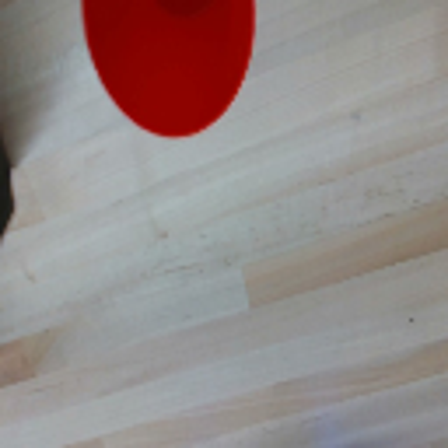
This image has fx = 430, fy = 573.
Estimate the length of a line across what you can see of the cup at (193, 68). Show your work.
Actual size ≈ 6.9 cm
Edges: (96, 68), (246, 68)
Size in the image = 246 - 96 = 150 px
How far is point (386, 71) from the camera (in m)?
0.280
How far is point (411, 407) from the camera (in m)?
0.414
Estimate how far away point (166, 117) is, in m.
0.210
